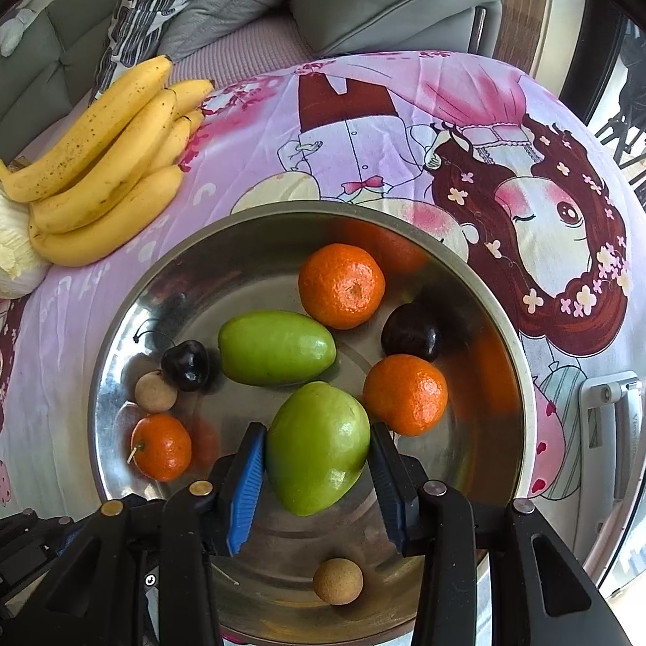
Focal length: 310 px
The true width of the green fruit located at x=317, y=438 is 4 centimeters.
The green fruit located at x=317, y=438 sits 10 centimeters from the camera.
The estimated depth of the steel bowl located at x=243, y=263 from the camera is 17 centimeters.
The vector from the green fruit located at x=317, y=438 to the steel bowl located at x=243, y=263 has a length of 11 centimeters.
